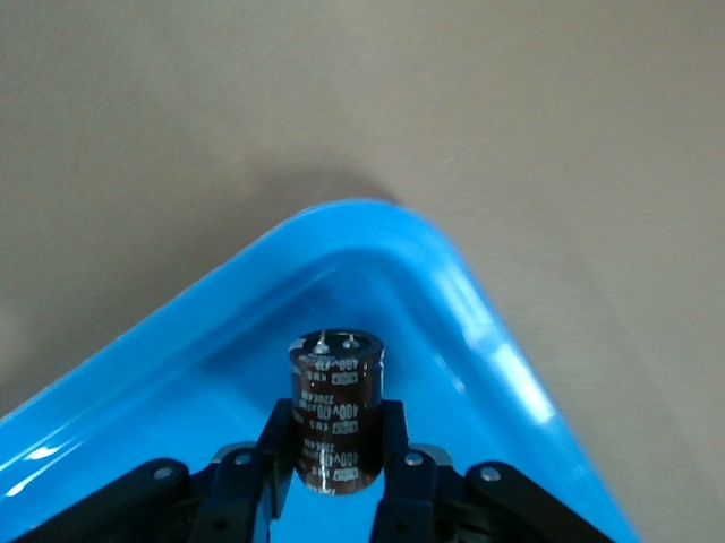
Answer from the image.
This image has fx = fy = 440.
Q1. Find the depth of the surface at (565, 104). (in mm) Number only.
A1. 148

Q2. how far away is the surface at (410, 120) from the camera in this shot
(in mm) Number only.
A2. 147

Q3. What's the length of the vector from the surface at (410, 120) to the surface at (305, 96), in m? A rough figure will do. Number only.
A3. 0.04

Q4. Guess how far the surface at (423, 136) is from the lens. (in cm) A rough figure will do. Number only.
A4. 15

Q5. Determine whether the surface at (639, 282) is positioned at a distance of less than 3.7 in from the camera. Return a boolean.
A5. false

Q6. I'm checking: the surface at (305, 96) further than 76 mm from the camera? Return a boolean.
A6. true

